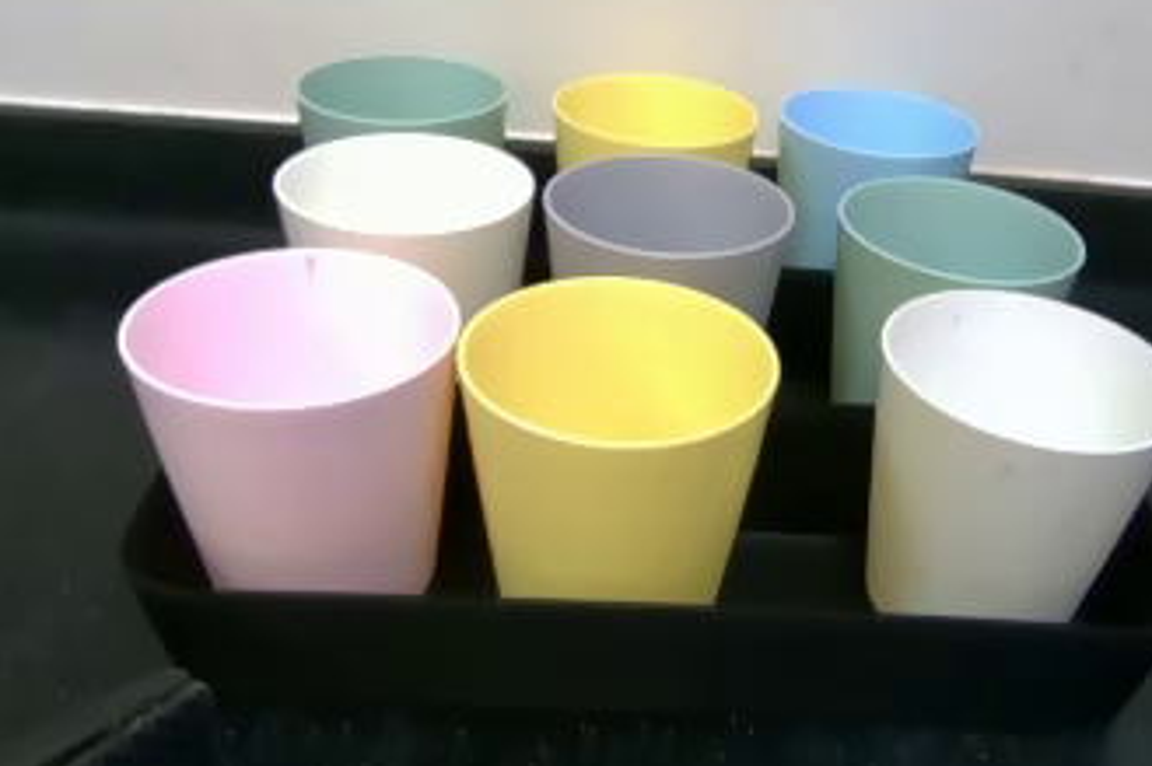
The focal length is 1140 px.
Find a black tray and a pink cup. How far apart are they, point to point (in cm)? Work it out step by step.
Black tray: at (768, 655), depth ≈ 28.4 cm
Pink cup: at (285, 344), depth ≈ 30.6 cm
Offset in the image plane ≈ 15.1 cm
Depth offset = 30.6 - 28.4 = 2.2 cm
Distance = √(offset in the image plane² + depth offset²) = √(15.1² + 2.2²) = 15.3 cm
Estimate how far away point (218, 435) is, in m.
0.25
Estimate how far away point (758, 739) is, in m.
0.30
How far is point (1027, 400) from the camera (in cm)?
31.5
